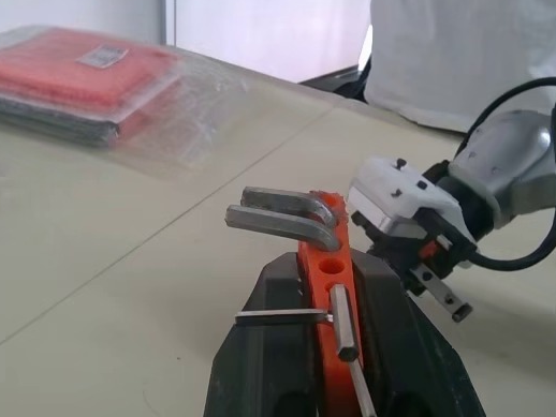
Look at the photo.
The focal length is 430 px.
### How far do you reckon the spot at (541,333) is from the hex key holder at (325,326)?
13.1 in.

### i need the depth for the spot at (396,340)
2.5 in.

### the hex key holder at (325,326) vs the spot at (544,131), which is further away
The spot at (544,131).

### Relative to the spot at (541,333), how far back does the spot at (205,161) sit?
6.2 in.

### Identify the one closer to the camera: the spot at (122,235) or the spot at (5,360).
The spot at (5,360).

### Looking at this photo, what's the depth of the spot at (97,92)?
18.0 in.

